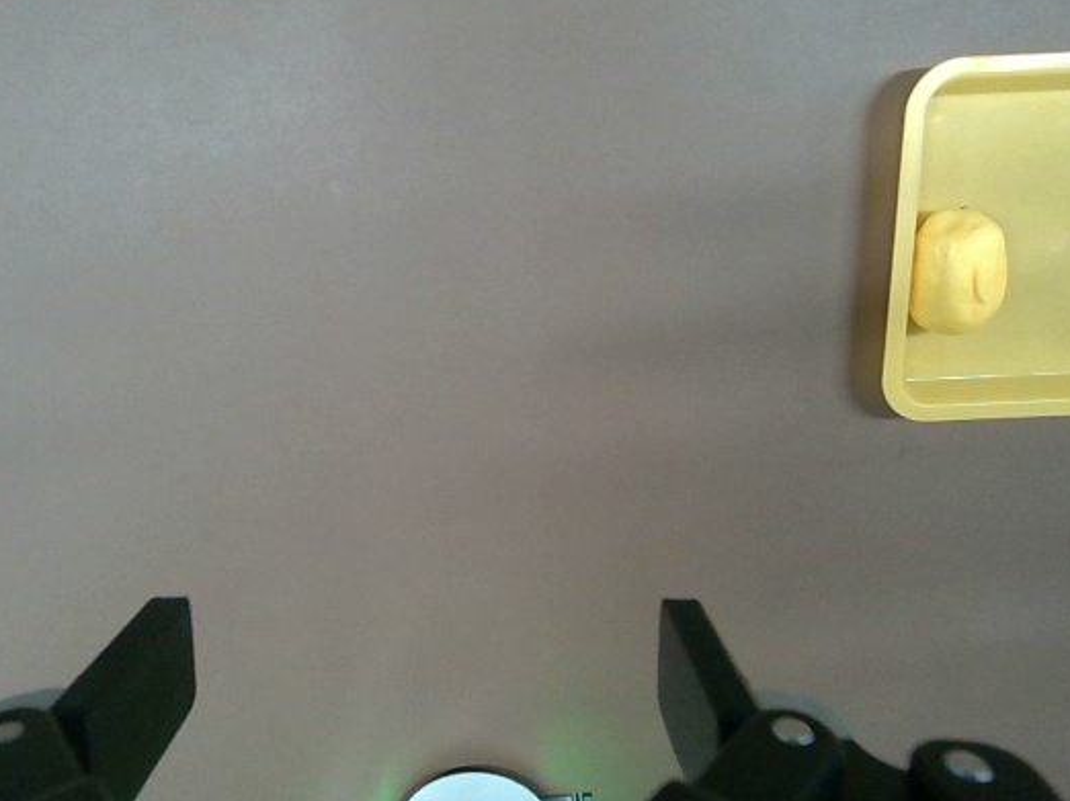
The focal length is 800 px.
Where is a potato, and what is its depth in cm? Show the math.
Position in the image: (958, 269)
Opposite edges: (953, 335), (966, 209)
Span in the image = √((966 - 953)² + (335 - 209)²) = 127 px
Actual span ≈ 9.0 cm
Depth = focal length · actual span / span in the image = 800 · 9.0 / 127 = 56.7 cm
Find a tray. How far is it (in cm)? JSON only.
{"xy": [1044, 138], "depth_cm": 57.0}
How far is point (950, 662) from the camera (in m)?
0.662
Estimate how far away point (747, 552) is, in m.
0.644
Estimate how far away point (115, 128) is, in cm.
57.8
